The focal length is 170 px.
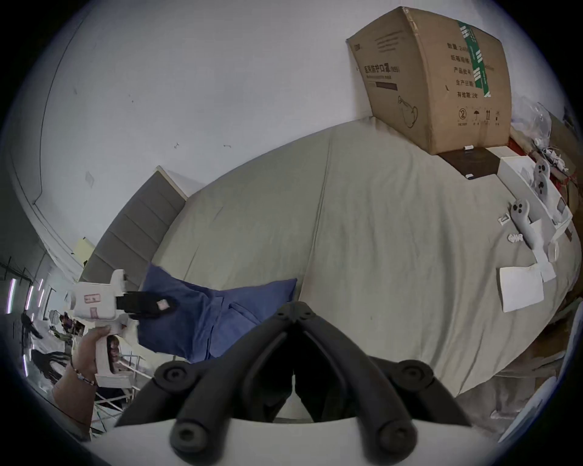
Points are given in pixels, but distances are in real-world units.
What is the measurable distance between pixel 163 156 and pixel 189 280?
1.09 metres

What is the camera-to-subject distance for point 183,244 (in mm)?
713

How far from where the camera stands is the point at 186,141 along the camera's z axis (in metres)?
0.94

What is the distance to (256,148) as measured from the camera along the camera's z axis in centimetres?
101.6

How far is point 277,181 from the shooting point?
67.1 centimetres

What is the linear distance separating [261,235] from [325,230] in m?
0.19

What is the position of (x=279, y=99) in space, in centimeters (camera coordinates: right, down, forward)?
(-7.0, -75.9, 78.7)

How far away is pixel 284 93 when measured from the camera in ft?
2.48

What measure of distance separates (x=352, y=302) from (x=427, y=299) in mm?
135

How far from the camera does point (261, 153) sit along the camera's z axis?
104.9 cm

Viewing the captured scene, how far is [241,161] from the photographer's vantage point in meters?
1.08

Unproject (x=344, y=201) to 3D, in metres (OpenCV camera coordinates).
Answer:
(0.141, -0.085, 0.440)

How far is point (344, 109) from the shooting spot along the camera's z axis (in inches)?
31.91

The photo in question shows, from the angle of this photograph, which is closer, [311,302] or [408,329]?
[408,329]

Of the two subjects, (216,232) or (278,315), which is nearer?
(278,315)

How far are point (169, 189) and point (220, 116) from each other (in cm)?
69.3

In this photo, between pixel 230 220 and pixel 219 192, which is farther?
pixel 219 192

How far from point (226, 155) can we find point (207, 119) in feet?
0.93

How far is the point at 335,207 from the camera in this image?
0.44m

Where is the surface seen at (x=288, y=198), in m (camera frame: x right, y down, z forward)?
(-0.009, -0.115, 0.558)

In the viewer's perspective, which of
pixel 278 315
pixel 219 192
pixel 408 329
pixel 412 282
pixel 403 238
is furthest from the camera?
pixel 219 192

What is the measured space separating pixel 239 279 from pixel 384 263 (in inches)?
13.50

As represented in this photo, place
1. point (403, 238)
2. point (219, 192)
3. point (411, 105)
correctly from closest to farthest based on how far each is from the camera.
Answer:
1. point (403, 238)
2. point (411, 105)
3. point (219, 192)
